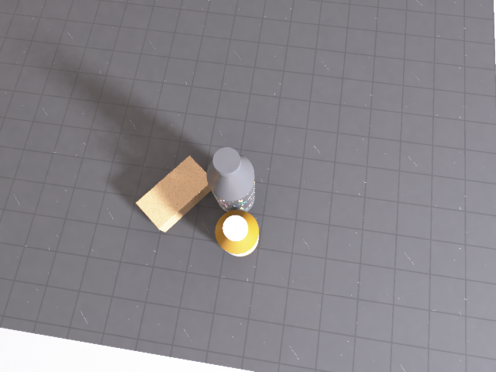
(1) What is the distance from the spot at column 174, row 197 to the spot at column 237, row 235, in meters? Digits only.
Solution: 0.148
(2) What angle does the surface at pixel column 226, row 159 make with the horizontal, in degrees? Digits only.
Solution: 0
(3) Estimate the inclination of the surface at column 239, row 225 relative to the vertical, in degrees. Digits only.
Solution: 90
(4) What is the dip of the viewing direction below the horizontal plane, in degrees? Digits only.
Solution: 76
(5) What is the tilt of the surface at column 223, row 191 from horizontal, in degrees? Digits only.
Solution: 66
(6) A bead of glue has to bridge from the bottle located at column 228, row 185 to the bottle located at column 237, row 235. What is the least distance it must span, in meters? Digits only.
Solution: 0.007
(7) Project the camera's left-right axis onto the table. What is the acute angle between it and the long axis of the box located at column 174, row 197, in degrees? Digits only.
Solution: 44
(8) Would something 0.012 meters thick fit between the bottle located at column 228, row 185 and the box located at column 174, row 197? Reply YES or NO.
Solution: NO
